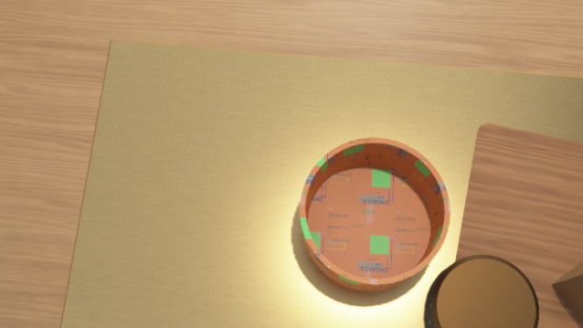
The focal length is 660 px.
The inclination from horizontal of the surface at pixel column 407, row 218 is 0 degrees.
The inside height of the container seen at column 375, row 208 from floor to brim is 5.5 cm.
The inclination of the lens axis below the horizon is 73 degrees.
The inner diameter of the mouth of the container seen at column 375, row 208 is 10.7 cm.
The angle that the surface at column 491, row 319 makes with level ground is 0 degrees.
